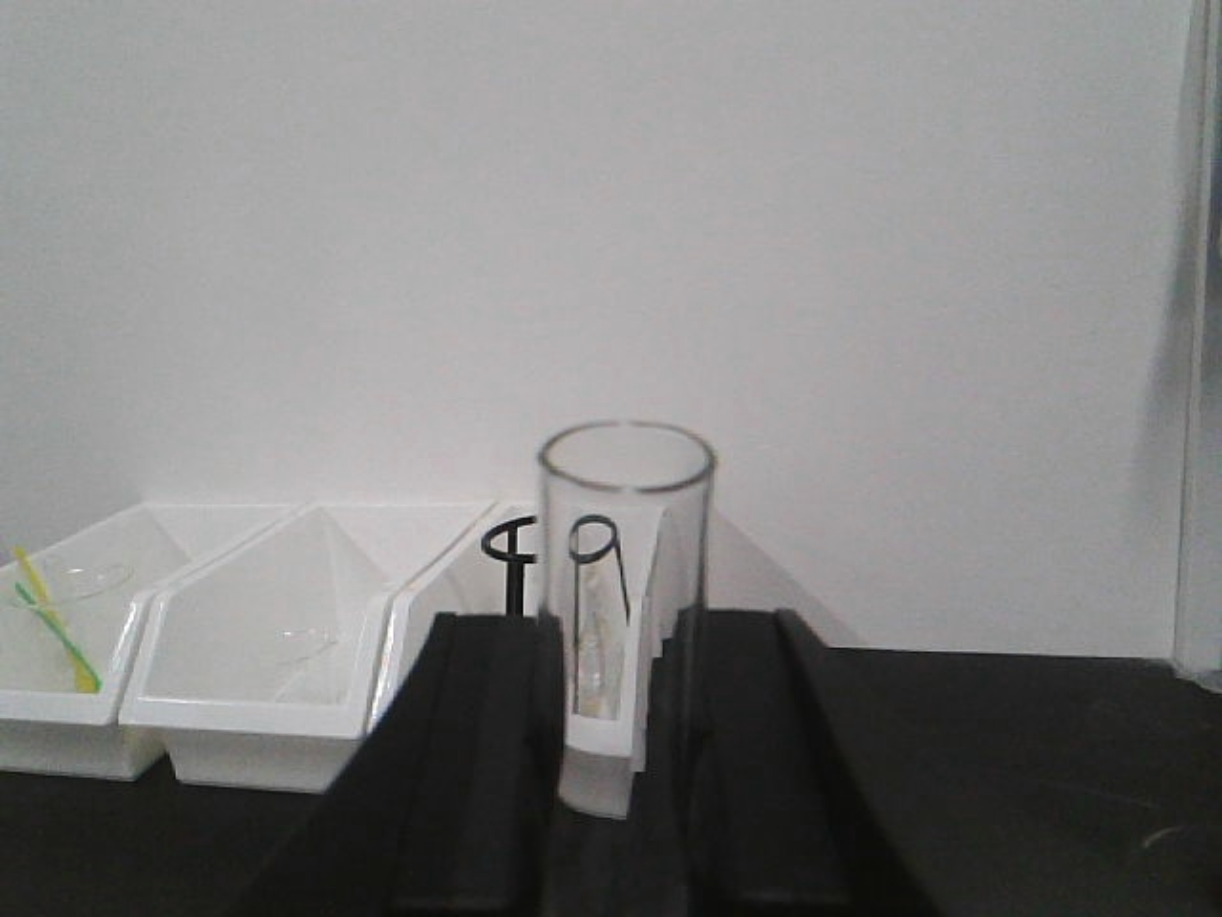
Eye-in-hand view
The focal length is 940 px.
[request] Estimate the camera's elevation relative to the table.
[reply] about 32.5 centimeters
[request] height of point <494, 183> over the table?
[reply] about 34.4 centimeters
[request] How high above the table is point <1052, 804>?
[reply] about 0.0 centimeters
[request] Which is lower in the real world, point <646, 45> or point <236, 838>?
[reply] point <236, 838>
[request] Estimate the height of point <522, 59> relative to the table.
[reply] about 42.3 centimeters
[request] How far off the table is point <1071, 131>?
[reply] about 34.6 centimeters
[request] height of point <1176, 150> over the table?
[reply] about 33.0 centimeters
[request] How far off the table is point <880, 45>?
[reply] about 40.7 centimeters
